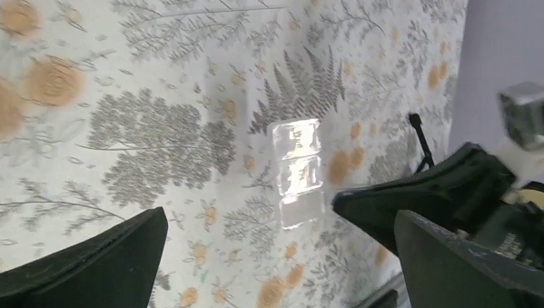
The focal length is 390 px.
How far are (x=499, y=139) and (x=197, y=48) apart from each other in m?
0.65

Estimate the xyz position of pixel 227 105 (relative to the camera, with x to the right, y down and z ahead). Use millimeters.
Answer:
(-39, -42, 347)

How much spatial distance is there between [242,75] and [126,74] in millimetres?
107

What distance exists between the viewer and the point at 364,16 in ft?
1.55

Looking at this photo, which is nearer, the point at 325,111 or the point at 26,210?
the point at 26,210

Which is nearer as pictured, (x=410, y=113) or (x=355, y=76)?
(x=355, y=76)

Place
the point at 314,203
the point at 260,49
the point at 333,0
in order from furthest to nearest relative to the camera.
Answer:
the point at 314,203 > the point at 333,0 > the point at 260,49

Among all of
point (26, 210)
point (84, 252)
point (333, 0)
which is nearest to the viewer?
point (84, 252)

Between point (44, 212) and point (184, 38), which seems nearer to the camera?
point (44, 212)

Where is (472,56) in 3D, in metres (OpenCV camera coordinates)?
(0.385, -0.187, 0.741)

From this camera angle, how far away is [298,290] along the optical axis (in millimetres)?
478

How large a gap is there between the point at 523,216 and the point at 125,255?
0.918 feet

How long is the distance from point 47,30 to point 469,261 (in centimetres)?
25.4

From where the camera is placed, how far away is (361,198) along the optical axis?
0.31m

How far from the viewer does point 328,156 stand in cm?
47.1

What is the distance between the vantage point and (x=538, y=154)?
0.870 ft

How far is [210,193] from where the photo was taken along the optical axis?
1.150 ft

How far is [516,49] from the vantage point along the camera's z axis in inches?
27.10

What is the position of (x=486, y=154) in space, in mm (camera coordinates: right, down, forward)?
(159, 1, 283)

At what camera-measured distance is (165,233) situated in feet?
0.50

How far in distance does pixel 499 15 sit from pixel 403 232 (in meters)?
0.72

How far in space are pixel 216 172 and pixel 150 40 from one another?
12.4 centimetres

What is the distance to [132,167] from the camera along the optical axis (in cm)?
29.2
